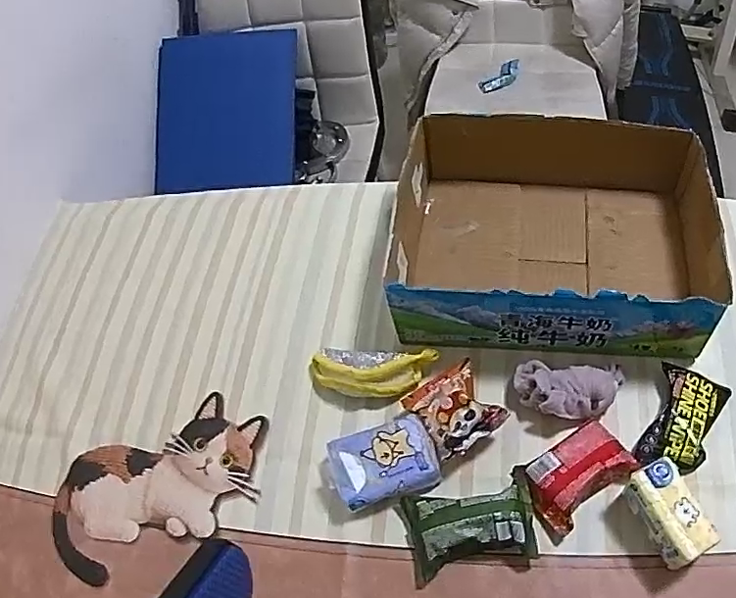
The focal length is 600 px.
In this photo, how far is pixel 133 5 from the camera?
39.66 inches

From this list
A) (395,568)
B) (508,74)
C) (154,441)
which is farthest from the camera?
(508,74)

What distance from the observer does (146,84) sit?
1.115 meters

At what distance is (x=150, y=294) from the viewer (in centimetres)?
76.8

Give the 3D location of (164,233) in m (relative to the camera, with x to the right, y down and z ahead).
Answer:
(-0.295, -0.096, 0.827)

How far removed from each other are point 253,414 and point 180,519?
0.459 ft

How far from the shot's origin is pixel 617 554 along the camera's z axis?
19.09 inches

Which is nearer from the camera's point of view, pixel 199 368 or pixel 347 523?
pixel 347 523

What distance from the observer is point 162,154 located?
1179 millimetres

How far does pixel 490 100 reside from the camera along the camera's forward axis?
133.1 centimetres

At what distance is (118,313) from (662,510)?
27.03 inches

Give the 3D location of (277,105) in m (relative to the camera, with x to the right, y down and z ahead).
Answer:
(-0.195, -0.391, 1.175)

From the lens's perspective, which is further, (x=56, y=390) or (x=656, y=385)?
(x=56, y=390)

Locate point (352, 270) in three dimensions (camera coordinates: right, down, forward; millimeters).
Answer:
(-19, -35, 728)

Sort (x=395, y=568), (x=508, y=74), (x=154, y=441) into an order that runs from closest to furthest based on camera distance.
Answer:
(x=395, y=568)
(x=154, y=441)
(x=508, y=74)

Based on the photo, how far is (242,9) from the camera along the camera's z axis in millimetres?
1183

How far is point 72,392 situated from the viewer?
70.5 centimetres

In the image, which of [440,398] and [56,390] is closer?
[440,398]

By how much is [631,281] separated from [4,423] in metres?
0.826

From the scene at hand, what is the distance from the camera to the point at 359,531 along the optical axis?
54.8 cm

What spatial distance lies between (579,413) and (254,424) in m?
0.342

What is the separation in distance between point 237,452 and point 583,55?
1.272 metres

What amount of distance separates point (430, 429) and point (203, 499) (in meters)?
0.254
